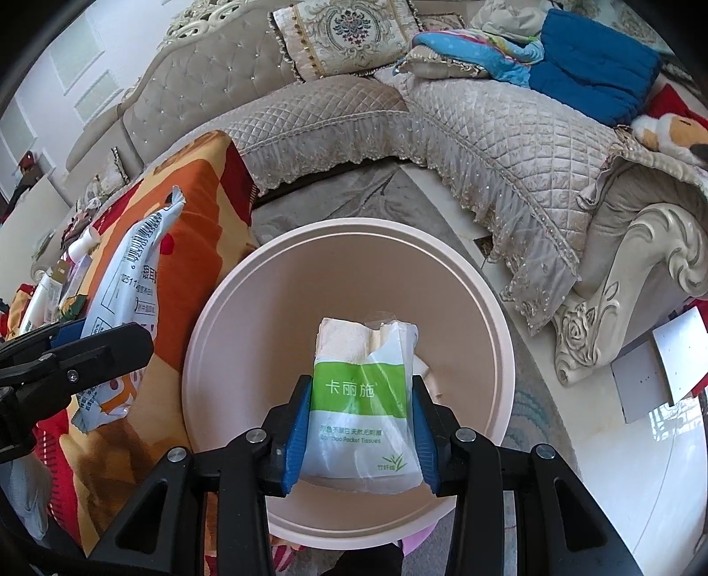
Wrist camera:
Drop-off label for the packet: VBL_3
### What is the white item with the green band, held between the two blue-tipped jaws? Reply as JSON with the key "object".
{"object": "tissue pack"}

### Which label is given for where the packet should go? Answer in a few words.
VBL_3

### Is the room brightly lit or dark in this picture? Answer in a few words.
Brightly lit

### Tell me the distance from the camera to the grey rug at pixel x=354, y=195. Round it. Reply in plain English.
96 centimetres, roughly.

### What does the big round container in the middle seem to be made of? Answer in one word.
Plastic

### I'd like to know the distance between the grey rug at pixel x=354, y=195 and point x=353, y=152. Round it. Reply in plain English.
roughly 19 centimetres

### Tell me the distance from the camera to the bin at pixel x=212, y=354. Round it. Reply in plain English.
23 centimetres from the camera.

